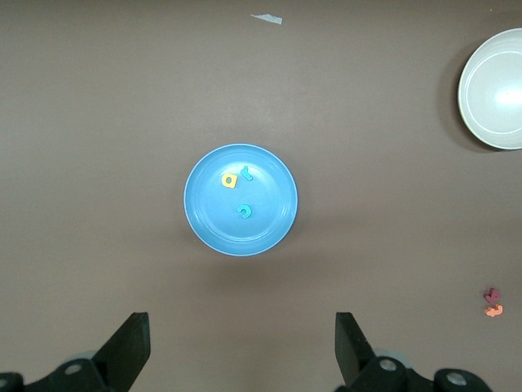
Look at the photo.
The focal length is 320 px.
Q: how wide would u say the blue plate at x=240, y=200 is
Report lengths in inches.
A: The blue plate at x=240, y=200 is roughly 7.7 in across.
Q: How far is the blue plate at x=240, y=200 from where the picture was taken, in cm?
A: From the viewpoint of this photo, the blue plate at x=240, y=200 is 56.9 cm away.
